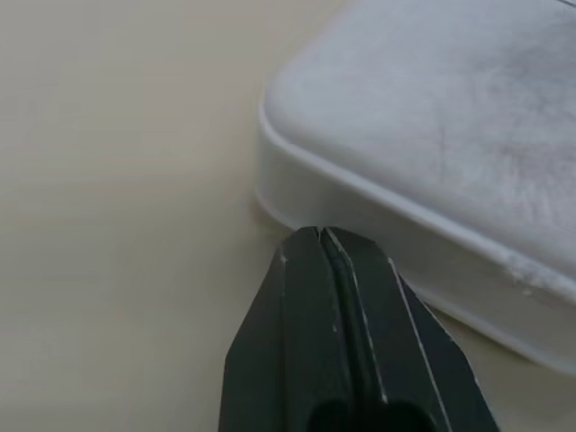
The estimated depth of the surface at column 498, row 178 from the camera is 0.083 meters.
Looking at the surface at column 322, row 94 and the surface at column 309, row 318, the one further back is the surface at column 322, row 94.
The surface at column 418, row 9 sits 0.109 meters from the camera.
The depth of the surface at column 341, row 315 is 0.065 meters.
